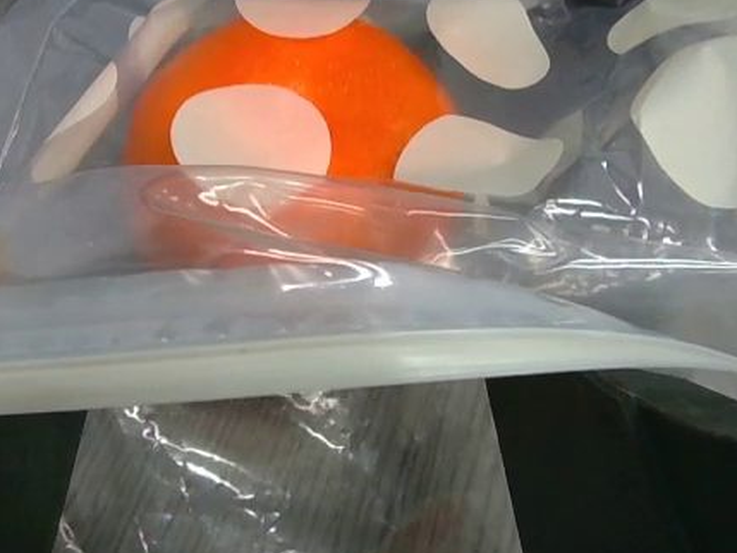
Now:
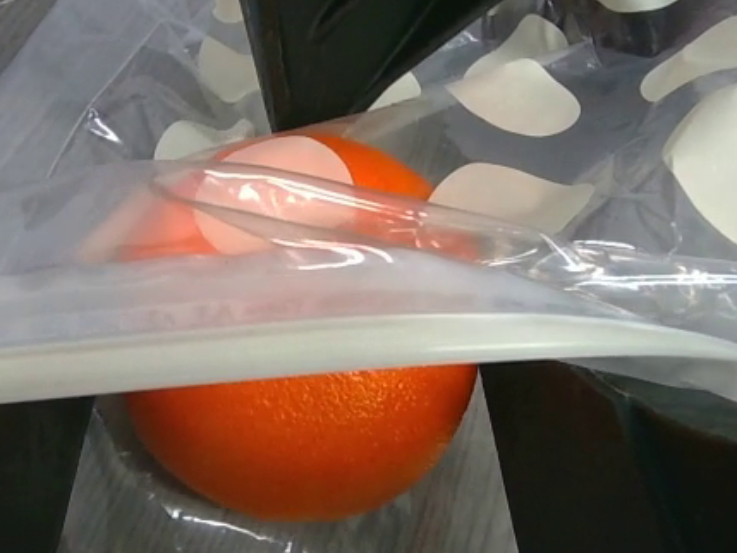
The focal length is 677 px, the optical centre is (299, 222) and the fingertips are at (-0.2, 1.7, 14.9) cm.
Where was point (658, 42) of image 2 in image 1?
out of view
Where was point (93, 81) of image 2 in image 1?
[71, 52]
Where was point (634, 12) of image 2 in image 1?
out of view
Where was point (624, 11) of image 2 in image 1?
out of view
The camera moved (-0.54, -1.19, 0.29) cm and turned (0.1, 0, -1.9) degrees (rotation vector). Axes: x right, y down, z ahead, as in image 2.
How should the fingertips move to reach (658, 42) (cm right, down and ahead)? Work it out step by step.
Match in image 1: out of view, so can't triangulate
Estimated depth ≈ 14.5 cm
Right of the camera = (x - centre x) × depth / focal length = (658 - 299) × 14.5 / 677 = 7.7 cm
Down from the camera = (y - centre y) × depth / focal length = (42 - 222) × 14.5 / 677 = -3.9 cm
From the fingertips = (right, down, depth) - fingertips = (7.7, -3.9, 14.5) - (-0.2, 1.7, 14.9) = (7.9, -5.6, -0.4) cm
Between the fingers? no
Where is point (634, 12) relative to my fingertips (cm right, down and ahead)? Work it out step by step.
Match in image 1: out of view, so can't triangulate
Estimated depth ≈ 14.7 cm
Right of the camera = (x - centre x) × depth / focal length = (634 - 299) × 14.7 / 677 = 7.3 cm
Down from the camera = (y - centre y) × depth / focal length = (12 - 222) × 14.7 / 677 = -4.6 cm
From the fingertips = (right, down, depth) - fingertips = (7.3, -4.6, 14.7) - (-0.2, 1.7, 14.9) = (7.5, -6.3, -0.2) cm
Between the fingers? no
